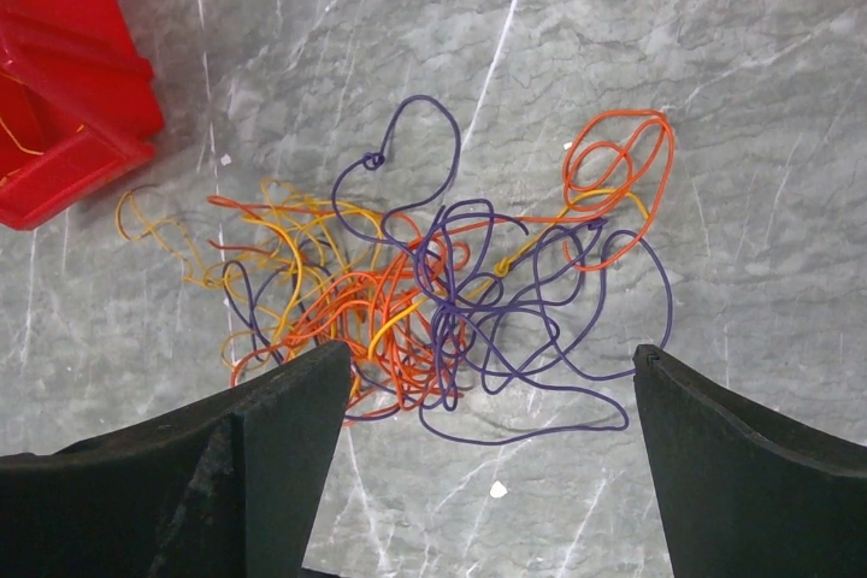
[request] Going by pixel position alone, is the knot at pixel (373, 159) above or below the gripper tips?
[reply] above
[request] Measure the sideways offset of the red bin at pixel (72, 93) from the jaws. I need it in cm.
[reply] left: 21.2 cm
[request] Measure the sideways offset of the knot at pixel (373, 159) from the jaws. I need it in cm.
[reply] left: 6.5 cm
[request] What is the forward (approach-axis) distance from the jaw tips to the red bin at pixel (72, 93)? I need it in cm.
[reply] 15.7 cm
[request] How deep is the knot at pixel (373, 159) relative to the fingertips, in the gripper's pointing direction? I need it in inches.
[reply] 5.6 in
